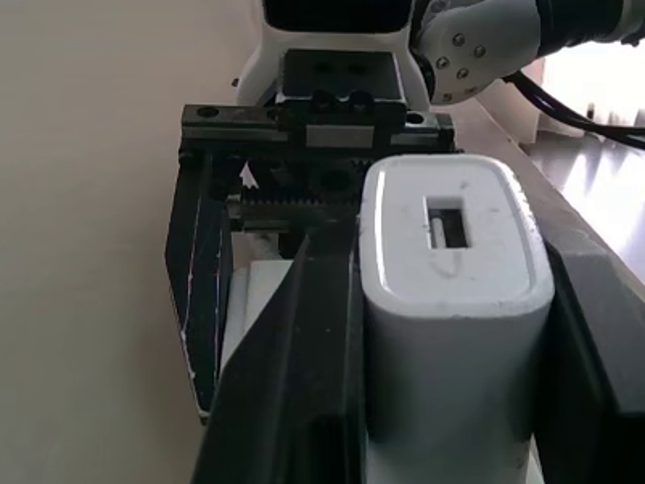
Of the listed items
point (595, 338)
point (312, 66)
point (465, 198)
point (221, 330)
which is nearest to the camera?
point (595, 338)

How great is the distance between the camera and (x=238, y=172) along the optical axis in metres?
0.184

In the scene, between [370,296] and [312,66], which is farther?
[312,66]

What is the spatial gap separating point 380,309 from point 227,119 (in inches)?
4.80

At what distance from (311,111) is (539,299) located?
0.387 feet

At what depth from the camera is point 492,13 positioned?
25.2cm

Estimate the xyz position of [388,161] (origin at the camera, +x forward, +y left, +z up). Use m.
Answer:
(0.095, -0.010, 0.012)

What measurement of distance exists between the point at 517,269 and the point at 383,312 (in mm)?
16

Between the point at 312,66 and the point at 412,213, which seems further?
the point at 312,66

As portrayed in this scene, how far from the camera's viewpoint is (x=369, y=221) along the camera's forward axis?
0.274 ft

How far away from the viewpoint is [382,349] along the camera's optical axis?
0.240ft

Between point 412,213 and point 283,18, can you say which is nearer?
point 412,213

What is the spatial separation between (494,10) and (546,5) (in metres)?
0.024

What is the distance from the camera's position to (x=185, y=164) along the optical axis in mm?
175

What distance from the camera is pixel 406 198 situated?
8.6cm

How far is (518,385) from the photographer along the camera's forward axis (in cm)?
7.3

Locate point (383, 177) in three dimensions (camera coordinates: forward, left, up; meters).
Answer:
(0.092, -0.009, 0.009)

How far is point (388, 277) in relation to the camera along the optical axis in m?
0.073

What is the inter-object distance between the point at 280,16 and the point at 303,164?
0.144 feet

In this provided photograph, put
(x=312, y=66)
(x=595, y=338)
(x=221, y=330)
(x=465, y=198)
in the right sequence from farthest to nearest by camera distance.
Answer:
(x=312, y=66) > (x=221, y=330) > (x=465, y=198) > (x=595, y=338)

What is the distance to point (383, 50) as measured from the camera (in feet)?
0.603

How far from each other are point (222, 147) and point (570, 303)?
0.417 ft

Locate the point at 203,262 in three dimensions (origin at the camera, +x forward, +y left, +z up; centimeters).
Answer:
(15.0, 2.7, -0.5)
